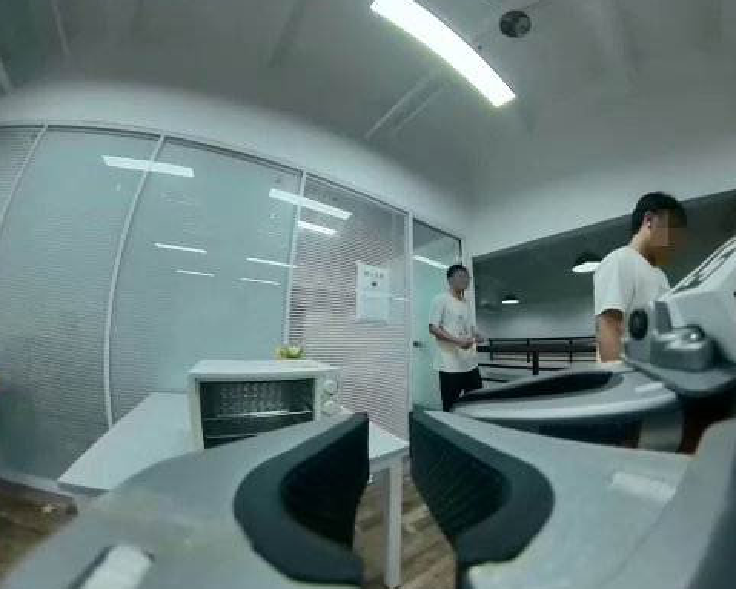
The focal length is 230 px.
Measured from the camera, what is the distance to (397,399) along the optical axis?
189.6cm

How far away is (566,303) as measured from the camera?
372.4cm

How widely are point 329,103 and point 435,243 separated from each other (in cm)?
185.9

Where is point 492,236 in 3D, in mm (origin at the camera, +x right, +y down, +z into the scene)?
(1488, -707, 2512)

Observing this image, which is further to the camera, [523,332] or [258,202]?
[523,332]

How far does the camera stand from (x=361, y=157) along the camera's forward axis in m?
2.05

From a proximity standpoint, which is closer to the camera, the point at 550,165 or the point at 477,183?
the point at 550,165

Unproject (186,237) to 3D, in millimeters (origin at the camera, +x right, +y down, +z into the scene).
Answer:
(-1135, -351, 1239)

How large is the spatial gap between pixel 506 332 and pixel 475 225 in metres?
3.21

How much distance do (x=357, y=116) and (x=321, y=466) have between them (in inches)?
110.40

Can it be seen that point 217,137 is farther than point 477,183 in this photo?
No

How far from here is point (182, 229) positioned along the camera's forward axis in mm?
1227

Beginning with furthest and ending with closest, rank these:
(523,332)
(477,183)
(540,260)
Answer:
1. (523,332)
2. (540,260)
3. (477,183)

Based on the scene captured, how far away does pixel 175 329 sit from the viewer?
115.2 cm

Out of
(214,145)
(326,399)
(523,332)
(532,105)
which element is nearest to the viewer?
(326,399)

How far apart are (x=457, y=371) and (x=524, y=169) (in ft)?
7.84

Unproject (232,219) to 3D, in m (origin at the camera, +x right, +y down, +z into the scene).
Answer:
(-0.907, -0.499, 1.405)

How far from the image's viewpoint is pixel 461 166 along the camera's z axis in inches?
115.53

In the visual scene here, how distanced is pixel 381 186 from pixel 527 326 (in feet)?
14.34

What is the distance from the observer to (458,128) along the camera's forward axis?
7.588 ft

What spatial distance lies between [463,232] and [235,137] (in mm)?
2597

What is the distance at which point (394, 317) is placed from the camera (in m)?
1.99

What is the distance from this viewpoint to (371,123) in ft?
7.14
